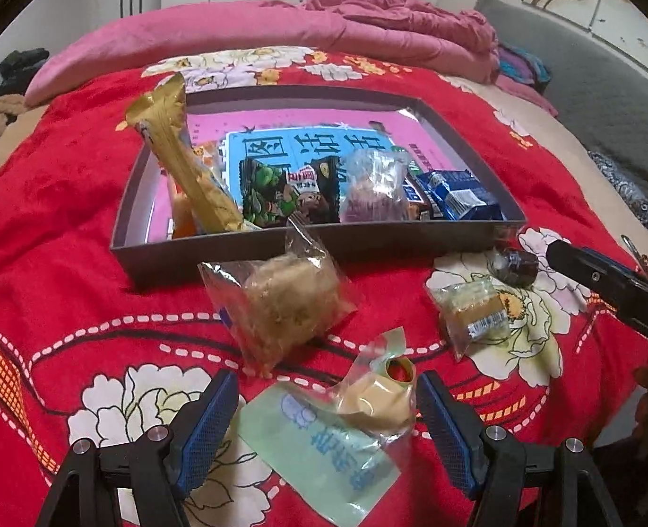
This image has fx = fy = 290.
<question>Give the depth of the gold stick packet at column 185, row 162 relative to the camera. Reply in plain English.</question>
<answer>Roughly 126 millimeters from the viewpoint.</answer>
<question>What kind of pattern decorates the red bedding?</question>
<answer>Large white flowers</answer>
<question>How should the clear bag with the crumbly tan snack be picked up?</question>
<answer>Gently, by the loose plastic edge</answer>
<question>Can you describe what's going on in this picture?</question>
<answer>Two black gripper jaws reach toward packaged snacks on a red floral bedspread, with more snacks in a dark-rimmed tray behind them.</answer>
